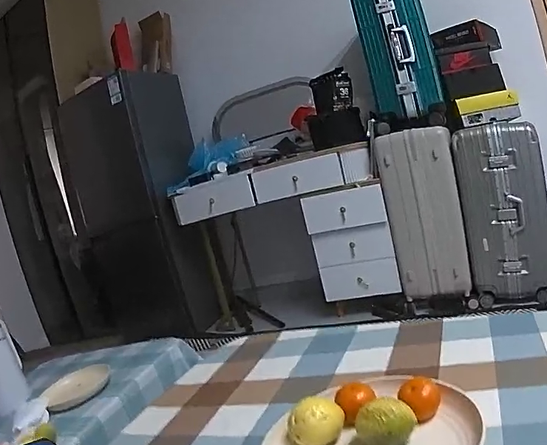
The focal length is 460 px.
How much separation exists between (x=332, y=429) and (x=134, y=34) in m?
2.843

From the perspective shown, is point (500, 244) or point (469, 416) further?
point (500, 244)

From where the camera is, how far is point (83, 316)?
2.667 metres

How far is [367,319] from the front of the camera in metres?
1.919

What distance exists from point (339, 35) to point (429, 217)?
110.8cm

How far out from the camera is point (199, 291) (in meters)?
2.329

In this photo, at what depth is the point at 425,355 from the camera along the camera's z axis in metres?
0.515

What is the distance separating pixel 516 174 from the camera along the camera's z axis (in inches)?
61.55

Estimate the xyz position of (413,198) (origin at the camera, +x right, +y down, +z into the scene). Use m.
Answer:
(0.548, -0.112, 1.755)

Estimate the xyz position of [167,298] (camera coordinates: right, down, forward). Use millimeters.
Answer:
(-547, 366, 2271)

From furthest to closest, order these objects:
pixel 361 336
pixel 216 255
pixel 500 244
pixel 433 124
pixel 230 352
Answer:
pixel 216 255
pixel 433 124
pixel 500 244
pixel 230 352
pixel 361 336

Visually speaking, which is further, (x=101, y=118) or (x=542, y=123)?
(x=101, y=118)

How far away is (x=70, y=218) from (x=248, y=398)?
7.690 ft

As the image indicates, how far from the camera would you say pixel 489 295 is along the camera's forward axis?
169.2 cm

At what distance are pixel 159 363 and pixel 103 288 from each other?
1.680m

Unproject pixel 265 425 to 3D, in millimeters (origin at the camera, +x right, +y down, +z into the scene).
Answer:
(-11, 215, 453)

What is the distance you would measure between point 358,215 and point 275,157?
53.1cm

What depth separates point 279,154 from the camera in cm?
215.5

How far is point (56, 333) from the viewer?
2838 millimetres

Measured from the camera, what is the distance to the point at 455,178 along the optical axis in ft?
5.563

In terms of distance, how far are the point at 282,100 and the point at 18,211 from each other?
1.824 metres

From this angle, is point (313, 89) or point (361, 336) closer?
point (361, 336)

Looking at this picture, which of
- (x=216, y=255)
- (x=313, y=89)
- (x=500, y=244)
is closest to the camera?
(x=500, y=244)
